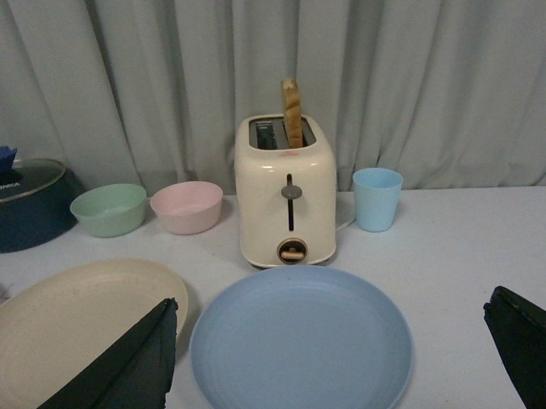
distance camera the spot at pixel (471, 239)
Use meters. That's 0.569m.
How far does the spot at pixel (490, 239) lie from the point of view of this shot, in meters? Close to 0.567m.
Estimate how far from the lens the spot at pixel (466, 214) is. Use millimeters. Close to 634mm.
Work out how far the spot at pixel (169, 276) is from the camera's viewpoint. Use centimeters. The spot at pixel (169, 276) sits about 48.5cm away.
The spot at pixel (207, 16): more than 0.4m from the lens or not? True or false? true
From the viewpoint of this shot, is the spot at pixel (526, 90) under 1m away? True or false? true
